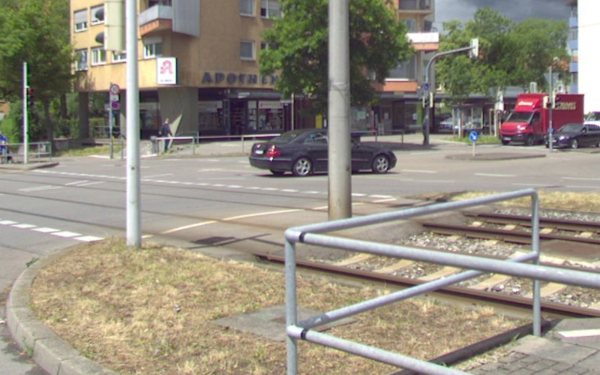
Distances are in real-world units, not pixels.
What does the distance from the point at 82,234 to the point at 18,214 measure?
348cm

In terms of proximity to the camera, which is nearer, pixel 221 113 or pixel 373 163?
pixel 373 163

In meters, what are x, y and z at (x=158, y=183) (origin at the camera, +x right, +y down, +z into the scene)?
(-3.97, -0.14, 21.34)

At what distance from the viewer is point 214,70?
46.0 m

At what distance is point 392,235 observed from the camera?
10654 millimetres

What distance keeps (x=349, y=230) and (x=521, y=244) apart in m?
2.37

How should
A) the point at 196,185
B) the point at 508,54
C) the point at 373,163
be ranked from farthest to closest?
1. the point at 508,54
2. the point at 373,163
3. the point at 196,185

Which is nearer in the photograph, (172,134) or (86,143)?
(172,134)

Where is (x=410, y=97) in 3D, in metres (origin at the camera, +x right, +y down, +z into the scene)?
(8.56, -6.76, 57.17)

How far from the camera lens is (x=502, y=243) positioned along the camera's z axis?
34.1 ft

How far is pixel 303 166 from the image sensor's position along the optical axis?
22251 mm

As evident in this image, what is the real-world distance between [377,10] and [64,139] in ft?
123

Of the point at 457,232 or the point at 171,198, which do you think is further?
the point at 171,198

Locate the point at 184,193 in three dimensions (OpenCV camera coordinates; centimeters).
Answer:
(-267, 11, 1766)

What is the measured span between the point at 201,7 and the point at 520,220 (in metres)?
36.0

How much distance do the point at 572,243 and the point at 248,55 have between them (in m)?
40.7

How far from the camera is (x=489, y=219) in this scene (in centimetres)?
1242

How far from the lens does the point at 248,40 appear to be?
156 feet

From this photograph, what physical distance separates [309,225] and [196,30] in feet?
115

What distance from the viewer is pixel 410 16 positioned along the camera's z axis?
58325 mm

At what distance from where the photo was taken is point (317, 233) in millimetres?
10236

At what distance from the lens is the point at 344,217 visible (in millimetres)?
11182

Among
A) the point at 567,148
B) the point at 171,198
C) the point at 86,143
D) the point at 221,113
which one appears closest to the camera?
the point at 171,198
